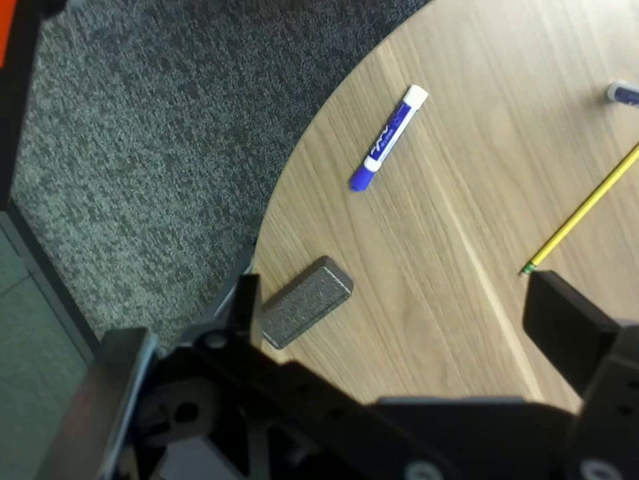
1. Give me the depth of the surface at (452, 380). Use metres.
0.604 m.
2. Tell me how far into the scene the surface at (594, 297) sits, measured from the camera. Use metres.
0.534 m.
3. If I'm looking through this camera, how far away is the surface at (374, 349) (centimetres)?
60.8 cm.
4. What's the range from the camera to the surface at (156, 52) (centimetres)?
123.8 cm.
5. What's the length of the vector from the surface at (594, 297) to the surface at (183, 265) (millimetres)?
1166 mm.
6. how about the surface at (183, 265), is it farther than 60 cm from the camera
Yep.
